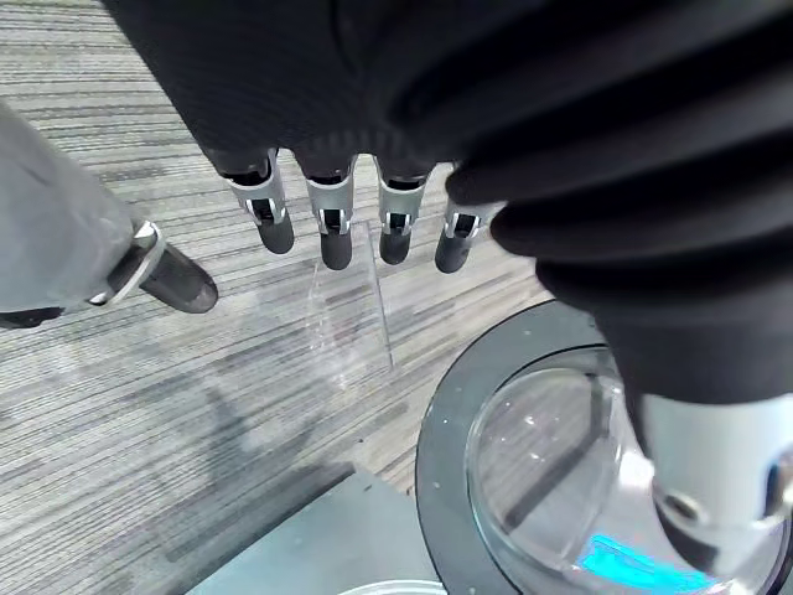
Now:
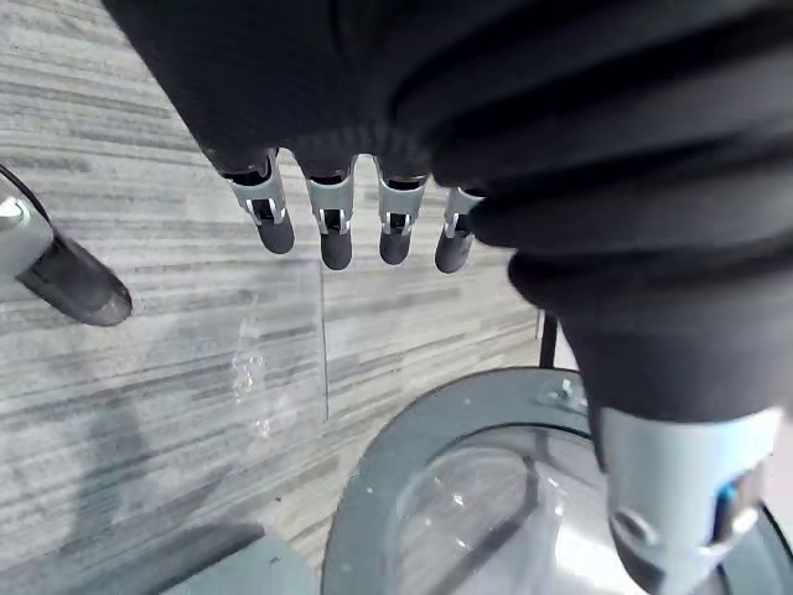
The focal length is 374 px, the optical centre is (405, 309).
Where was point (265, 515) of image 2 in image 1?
[353, 454]
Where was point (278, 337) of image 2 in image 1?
[341, 299]
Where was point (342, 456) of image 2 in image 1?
[410, 400]
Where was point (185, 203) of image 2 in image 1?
hidden
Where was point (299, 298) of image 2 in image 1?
[353, 262]
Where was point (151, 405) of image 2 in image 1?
[250, 370]
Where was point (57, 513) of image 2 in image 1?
[197, 463]
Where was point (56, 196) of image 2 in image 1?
[143, 202]
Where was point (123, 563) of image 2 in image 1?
[251, 499]
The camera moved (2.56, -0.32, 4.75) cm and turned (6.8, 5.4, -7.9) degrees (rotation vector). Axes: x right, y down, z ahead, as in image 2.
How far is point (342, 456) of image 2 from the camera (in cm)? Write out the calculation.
Match in image 1: (410, 400)
Lens distortion: small
With the camera's turn undone = (410, 400) rotated by (-6.8, -5.4, 7.9) degrees = (358, 446)
Parallax in x = 358 - 342 = 16 px
Pixels from centre = 358 - 405 = -47 px
Depth = (focal length · move right - pixels from centre · move ahead) / parallax = (374 · 2.56 - (-47) · 4.75) / 16 = (957.44 - (-223.25)) / 16 = 1180.69 / 16 = 73.8 cm
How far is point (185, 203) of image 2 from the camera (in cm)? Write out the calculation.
Match in image 1: hidden, so can't triangulate
Estimated depth ≈ 48.5 cm
